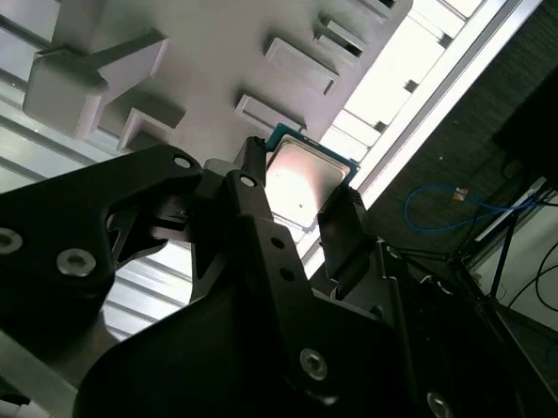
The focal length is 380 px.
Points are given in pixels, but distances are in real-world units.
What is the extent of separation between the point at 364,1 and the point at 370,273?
20.9cm

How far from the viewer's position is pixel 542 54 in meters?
1.080

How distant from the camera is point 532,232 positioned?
1.224m

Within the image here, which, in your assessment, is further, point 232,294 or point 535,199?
point 535,199

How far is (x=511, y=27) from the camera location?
0.916ft

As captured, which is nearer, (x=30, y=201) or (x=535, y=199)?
(x=30, y=201)

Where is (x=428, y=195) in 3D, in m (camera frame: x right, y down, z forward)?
(0.531, -0.047, 1.332)

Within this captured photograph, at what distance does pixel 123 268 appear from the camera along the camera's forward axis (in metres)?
0.396

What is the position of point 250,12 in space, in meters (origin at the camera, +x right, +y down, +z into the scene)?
(-0.020, -0.141, 0.264)

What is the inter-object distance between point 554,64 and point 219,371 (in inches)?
54.95

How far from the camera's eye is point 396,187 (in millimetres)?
1312

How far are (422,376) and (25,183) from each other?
38.0 cm

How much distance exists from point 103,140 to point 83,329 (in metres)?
0.294

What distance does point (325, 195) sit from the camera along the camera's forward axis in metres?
0.154

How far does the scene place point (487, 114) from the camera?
117.5 cm

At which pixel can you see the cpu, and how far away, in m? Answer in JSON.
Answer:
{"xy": [305, 181], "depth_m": 0.151}

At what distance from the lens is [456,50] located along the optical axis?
0.287 metres

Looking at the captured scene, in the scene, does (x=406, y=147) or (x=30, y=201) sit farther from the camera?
(x=406, y=147)
